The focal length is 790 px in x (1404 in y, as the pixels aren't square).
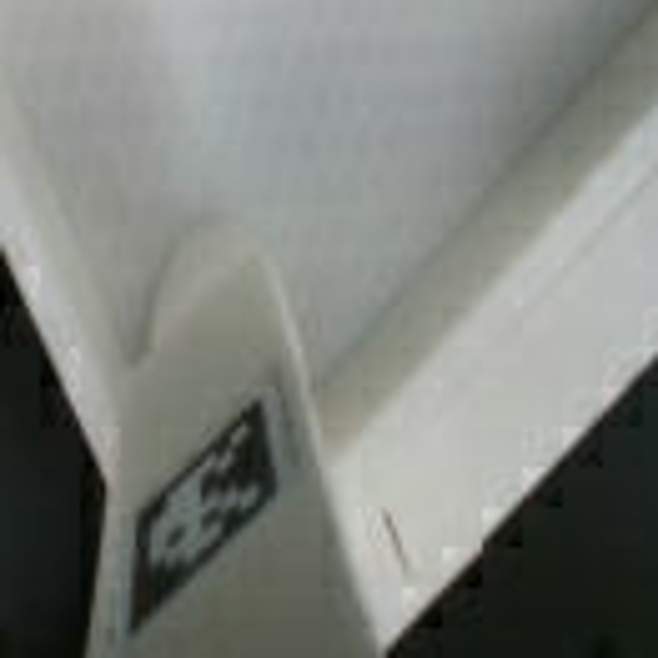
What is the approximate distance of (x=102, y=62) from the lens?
0.550 feet

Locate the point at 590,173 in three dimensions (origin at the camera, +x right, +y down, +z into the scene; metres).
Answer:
(0.052, -0.018, 0.167)

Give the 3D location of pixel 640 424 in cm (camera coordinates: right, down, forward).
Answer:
(7.8, 1.3, 21.0)

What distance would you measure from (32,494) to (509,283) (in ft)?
0.368

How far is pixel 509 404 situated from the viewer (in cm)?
17.1

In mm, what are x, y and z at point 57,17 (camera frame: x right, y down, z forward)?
(-58, -38, 164)

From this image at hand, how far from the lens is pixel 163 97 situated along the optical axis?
17.2 cm

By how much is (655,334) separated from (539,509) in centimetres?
4.5

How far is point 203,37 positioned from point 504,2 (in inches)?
2.67

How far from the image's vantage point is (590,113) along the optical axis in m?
0.179

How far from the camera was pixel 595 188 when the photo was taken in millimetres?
166

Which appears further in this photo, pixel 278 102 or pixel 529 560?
pixel 529 560

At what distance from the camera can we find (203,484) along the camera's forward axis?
0.105 m

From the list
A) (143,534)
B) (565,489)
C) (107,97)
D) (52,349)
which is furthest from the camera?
(565,489)

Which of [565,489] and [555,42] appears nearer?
[555,42]

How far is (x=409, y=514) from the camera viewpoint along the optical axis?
17.2 cm

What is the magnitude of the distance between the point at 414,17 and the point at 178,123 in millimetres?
54

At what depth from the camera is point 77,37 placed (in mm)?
166

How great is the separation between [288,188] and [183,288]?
0.030 m

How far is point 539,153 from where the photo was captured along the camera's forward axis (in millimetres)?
184

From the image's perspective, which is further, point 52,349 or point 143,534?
point 52,349

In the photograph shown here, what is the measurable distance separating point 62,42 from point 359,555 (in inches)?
3.49

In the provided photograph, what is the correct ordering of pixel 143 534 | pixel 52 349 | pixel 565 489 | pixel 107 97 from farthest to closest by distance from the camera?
pixel 565 489 > pixel 107 97 > pixel 52 349 > pixel 143 534
